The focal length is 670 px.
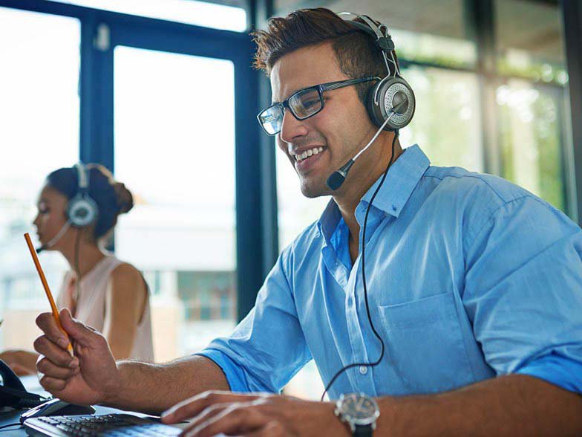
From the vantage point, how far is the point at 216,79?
3.46 m

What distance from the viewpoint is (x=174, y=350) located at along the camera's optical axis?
3473mm

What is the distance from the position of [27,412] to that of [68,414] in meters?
0.07

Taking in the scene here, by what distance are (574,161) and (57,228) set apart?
2.09m

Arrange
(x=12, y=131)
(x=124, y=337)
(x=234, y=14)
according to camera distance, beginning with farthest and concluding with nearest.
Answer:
(x=234, y=14) → (x=12, y=131) → (x=124, y=337)

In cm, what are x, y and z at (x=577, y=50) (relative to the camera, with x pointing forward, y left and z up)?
(280, -117, 68)

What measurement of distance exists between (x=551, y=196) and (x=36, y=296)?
9.49 feet

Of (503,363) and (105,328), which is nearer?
(503,363)

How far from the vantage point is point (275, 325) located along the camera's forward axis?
150 cm

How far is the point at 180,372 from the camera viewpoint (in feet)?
4.33

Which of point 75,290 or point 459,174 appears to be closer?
point 459,174

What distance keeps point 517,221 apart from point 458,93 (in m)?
3.12

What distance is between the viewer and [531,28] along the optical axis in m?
4.14

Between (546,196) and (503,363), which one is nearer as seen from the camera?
(503,363)

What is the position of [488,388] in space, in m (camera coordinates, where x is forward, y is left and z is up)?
(0.92, -0.26, -0.23)

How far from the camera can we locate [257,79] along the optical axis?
3523 millimetres

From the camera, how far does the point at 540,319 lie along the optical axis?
966 millimetres

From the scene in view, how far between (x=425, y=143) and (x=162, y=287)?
1.70 metres

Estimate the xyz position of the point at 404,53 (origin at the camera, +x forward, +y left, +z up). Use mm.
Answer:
(3920, -656, 953)

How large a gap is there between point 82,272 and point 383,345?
1.75m

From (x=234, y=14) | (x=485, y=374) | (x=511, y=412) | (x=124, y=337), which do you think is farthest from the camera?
(x=234, y=14)

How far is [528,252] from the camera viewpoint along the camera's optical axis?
102 centimetres

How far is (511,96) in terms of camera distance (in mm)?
4059
